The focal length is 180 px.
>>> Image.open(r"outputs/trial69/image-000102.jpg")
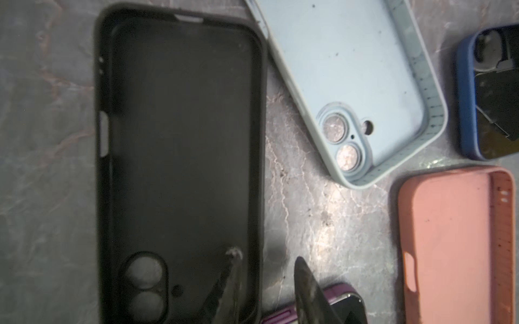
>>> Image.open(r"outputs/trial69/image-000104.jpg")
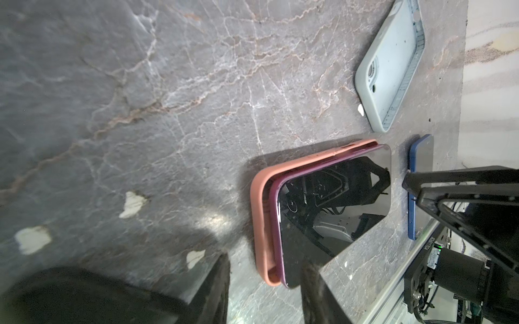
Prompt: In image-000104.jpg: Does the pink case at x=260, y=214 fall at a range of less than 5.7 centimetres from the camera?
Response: No

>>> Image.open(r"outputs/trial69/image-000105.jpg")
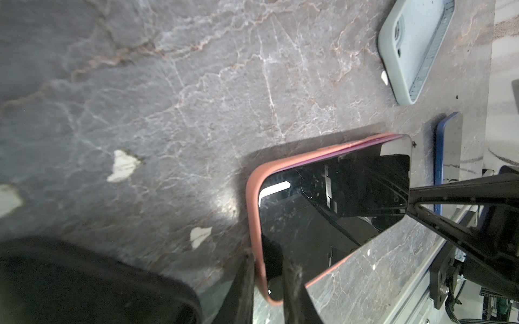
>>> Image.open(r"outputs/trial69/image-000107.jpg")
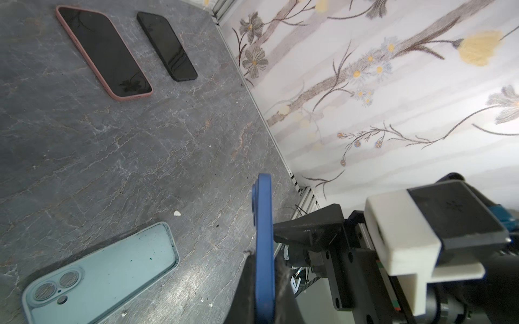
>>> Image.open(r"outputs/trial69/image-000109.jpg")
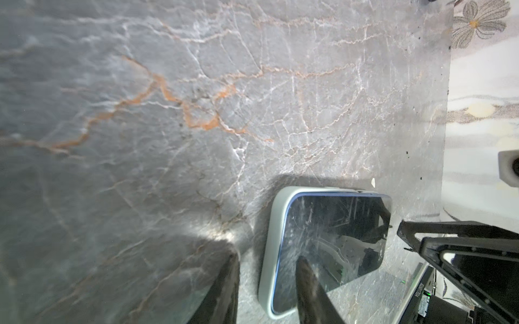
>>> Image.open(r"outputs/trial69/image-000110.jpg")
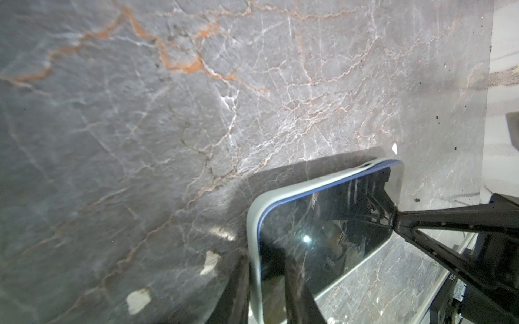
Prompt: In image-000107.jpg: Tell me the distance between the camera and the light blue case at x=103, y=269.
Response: 23.3 centimetres

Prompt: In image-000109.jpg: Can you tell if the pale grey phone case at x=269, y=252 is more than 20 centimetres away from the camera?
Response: No

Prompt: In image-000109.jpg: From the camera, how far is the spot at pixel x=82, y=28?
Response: 5.8 centimetres

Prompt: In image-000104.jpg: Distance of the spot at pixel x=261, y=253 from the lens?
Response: 11.2 centimetres

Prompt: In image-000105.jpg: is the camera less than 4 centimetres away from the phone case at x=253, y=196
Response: No

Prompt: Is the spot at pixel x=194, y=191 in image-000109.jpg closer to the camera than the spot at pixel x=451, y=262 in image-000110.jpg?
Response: Yes

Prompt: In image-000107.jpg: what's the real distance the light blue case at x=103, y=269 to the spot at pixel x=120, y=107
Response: 23.3 centimetres

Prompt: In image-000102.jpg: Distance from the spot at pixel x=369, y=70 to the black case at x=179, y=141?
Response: 10.9 centimetres

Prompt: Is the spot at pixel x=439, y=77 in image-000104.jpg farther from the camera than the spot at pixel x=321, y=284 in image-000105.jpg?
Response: Yes

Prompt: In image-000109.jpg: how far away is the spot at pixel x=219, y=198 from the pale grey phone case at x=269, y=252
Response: 4.5 centimetres

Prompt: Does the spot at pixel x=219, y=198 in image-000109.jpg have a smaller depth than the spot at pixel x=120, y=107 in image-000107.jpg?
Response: Yes

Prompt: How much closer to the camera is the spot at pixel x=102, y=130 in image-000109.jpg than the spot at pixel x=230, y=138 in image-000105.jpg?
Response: 2.4 centimetres

